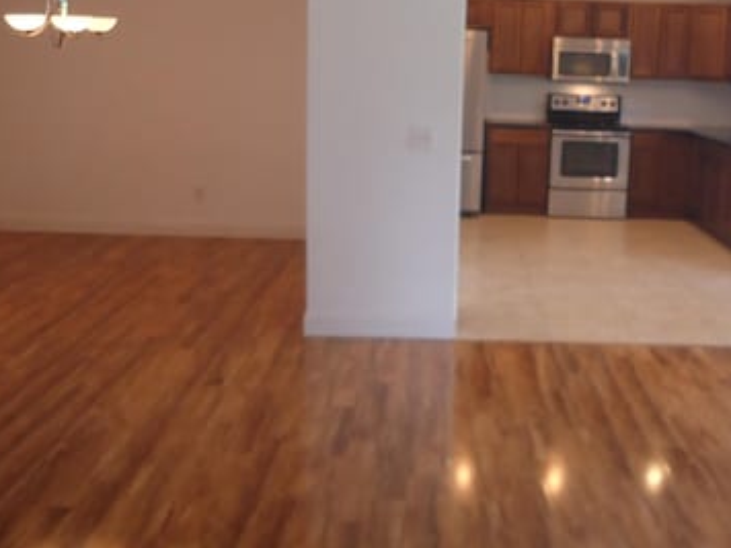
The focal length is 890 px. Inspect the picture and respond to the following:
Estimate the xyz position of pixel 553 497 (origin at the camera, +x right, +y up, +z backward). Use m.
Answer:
(0.69, -0.82, -3.29)

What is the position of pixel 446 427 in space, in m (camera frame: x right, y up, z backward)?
(0.36, -0.66, -3.93)

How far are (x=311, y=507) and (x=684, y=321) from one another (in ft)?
9.98

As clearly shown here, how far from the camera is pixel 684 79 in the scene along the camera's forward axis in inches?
327

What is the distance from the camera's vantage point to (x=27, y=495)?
3.40 m

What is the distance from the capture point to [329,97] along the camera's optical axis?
4823mm

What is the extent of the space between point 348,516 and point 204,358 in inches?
72.1

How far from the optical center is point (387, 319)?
513 cm

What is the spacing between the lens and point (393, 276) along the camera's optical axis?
16.6 ft

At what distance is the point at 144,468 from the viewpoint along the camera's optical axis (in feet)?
11.8

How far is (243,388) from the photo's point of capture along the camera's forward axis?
14.4ft

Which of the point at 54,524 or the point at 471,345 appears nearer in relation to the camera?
the point at 54,524

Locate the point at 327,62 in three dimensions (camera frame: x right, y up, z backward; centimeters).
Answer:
(-20, 114, -479)

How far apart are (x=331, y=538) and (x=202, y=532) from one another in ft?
1.41

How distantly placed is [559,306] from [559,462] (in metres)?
2.21

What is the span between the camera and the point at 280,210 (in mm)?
7655

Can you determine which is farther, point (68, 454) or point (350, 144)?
point (350, 144)

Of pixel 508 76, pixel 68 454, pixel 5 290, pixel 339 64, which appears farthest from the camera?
pixel 508 76

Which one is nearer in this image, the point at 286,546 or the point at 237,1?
the point at 286,546

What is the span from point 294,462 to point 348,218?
5.64 feet

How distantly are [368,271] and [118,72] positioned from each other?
3558mm

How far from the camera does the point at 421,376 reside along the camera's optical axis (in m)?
4.54

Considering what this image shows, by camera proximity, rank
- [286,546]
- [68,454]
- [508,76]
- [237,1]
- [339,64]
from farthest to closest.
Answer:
[508,76]
[237,1]
[339,64]
[68,454]
[286,546]
